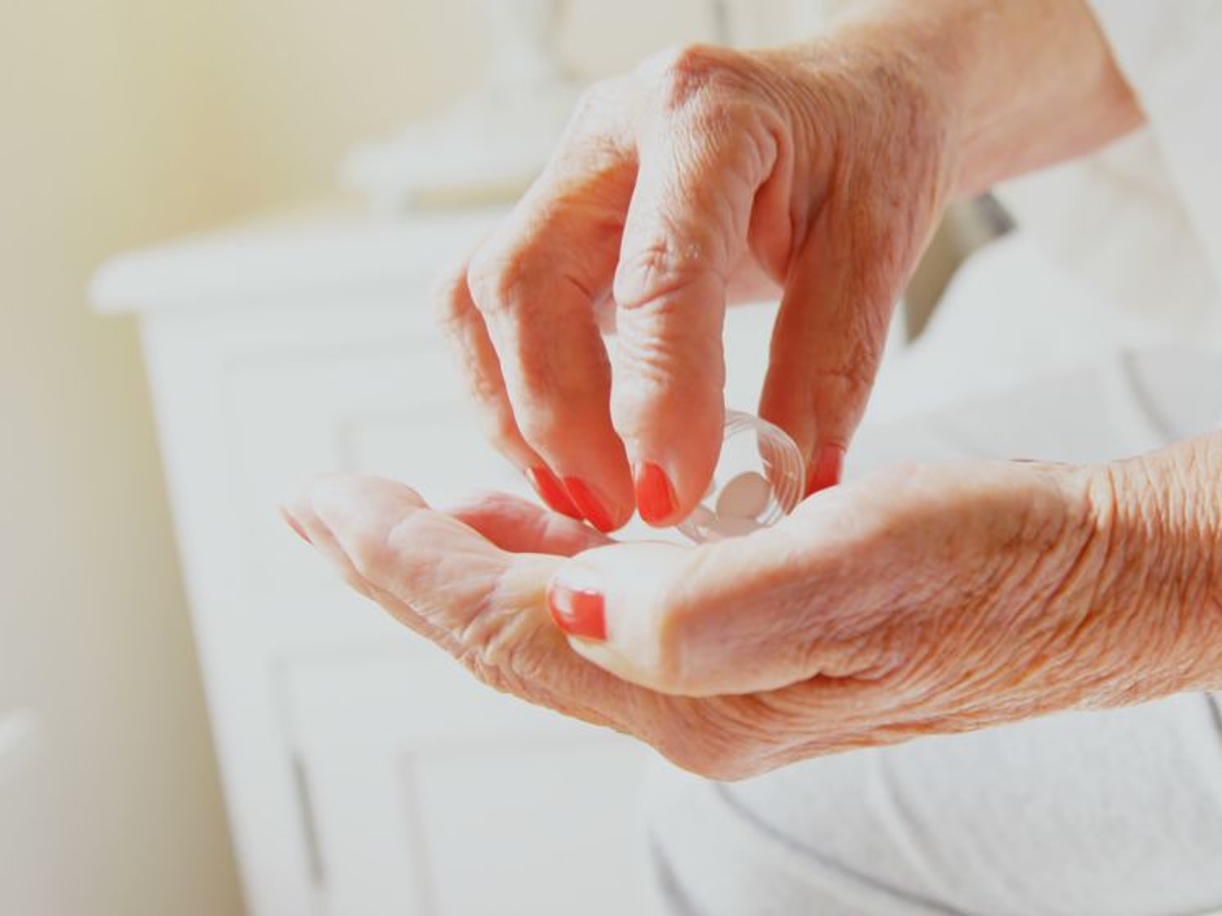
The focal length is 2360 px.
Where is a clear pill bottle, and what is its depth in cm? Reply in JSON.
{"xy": [748, 481], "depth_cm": 43.6}
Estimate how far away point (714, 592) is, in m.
0.348
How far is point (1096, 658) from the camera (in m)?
0.380
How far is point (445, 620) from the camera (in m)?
0.381
